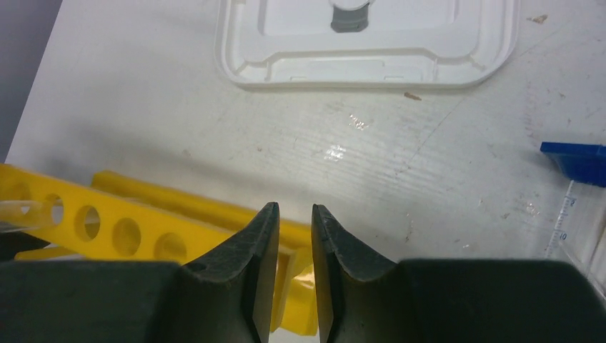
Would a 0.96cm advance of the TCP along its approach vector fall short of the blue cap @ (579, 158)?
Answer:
yes
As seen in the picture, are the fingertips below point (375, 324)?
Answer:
no
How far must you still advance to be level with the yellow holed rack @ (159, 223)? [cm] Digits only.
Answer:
0.5
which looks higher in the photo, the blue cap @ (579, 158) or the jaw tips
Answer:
the blue cap @ (579, 158)
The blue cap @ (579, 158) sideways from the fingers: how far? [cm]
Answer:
right 14.6
